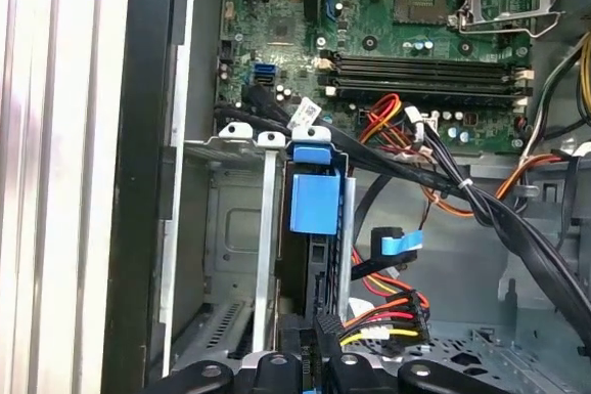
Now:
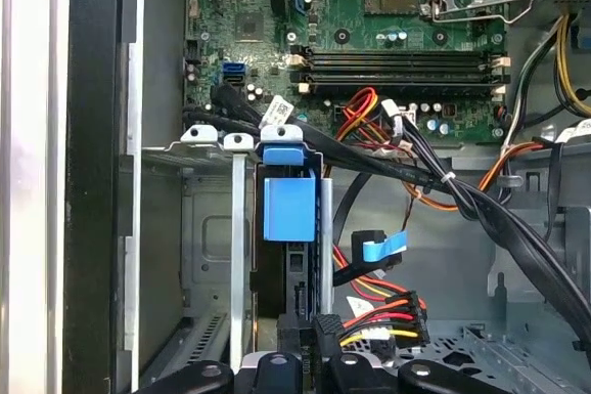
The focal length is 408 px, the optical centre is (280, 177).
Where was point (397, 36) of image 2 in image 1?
[423, 45]
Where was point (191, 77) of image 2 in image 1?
[224, 75]
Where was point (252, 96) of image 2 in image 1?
[280, 97]
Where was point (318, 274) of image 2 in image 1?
[336, 268]
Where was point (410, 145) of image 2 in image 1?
[430, 151]
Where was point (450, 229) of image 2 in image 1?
[465, 234]
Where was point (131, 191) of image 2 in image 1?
[172, 180]
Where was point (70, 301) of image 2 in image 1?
[114, 275]
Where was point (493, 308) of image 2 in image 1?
[503, 313]
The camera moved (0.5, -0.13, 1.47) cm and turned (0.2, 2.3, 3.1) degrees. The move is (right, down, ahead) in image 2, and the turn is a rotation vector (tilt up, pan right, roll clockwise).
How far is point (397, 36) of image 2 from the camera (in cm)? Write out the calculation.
Match in image 1: (423, 45)
Lens distortion: small
With the camera's turn undone = (423, 45) rotated by (-0.2, -2.3, -3.1) degrees = (398, 41)
Parallax in y = 41 - 36 = 5 px, too small to triangulate
Estimated depth ≈ 30.6 cm
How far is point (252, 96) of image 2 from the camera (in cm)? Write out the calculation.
Match in image 1: (280, 97)
Lens distortion: small
With the camera's turn undone = (280, 97) rotated by (-0.2, -2.3, -3.1) degrees = (259, 99)
Parallax in x = 259 - 252 = 7 px, too small to triangulate
Estimated depth ≈ 30.1 cm
